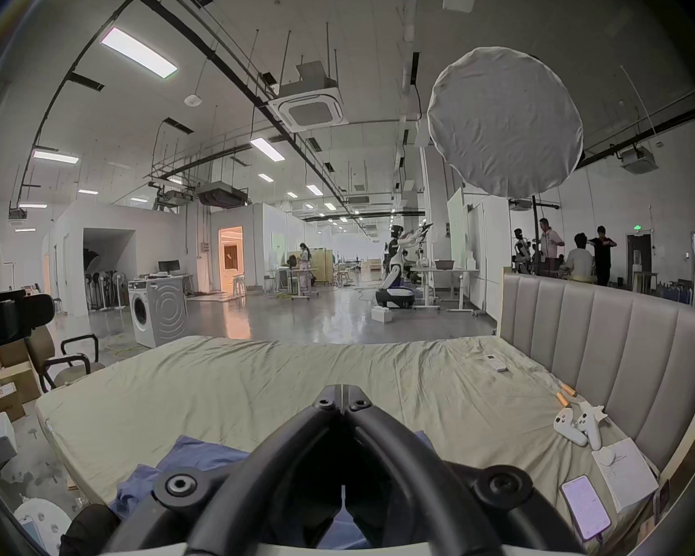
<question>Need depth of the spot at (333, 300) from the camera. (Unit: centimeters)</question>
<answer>It's roughly 549.3 cm from the lens.</answer>
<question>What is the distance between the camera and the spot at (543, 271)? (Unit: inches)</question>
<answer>125.7 in or so.</answer>
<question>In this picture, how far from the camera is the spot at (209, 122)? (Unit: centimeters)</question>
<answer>It's roughly 488.9 cm from the lens.</answer>
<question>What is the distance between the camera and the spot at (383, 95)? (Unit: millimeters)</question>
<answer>Somewhere near 4733 mm.</answer>
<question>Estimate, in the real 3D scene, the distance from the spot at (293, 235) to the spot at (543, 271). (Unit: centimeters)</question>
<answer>That's roughly 731.4 cm.</answer>
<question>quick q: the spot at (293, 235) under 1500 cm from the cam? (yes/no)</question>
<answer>Yes.</answer>
